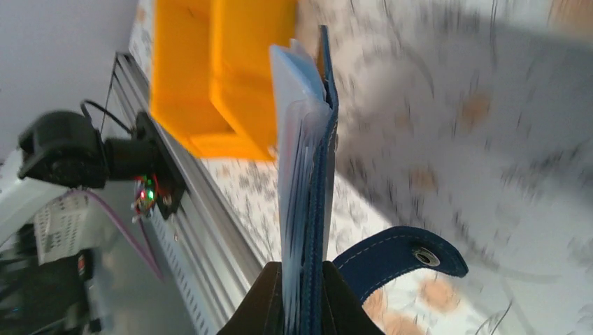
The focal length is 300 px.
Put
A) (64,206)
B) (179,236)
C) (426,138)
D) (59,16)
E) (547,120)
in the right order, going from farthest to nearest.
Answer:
(64,206) → (59,16) → (179,236) → (426,138) → (547,120)

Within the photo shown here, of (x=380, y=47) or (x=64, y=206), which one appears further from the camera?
(x=64, y=206)

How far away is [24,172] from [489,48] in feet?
1.468

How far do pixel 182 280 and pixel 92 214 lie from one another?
489 mm

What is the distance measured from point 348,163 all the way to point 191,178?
0.237 meters

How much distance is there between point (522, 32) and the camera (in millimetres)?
147

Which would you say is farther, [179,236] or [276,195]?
[179,236]

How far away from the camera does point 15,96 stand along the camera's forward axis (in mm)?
559

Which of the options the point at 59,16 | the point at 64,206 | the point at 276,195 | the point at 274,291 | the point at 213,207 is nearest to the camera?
the point at 274,291

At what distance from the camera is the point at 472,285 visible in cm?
16.1

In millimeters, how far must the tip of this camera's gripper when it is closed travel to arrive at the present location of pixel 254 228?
204

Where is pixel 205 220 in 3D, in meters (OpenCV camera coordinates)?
(-0.108, 0.059, 0.354)

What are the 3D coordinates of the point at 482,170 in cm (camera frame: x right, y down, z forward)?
(9.8, 0.0, 15.8)

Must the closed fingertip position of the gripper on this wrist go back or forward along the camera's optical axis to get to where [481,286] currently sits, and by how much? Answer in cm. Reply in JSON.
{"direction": "forward", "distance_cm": 6.2}

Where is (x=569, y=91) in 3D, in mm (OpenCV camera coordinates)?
(123, -36, 135)

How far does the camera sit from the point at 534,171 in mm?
143

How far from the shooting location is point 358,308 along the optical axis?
63 mm

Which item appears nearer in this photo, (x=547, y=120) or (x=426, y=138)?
(x=547, y=120)

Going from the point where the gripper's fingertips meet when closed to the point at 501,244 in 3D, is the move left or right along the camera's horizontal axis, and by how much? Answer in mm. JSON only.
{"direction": "right", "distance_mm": 102}

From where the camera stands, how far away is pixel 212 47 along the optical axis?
199mm

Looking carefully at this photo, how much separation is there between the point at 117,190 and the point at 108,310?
256 mm

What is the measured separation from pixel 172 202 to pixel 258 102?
0.803 ft

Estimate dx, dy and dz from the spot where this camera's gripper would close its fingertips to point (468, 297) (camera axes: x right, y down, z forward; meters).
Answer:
(0.091, 0.036, 0.067)

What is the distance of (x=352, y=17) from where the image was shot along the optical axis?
217 millimetres

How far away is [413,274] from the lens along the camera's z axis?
183mm

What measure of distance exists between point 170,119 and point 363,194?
19.3 cm

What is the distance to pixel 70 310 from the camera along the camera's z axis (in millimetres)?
1525
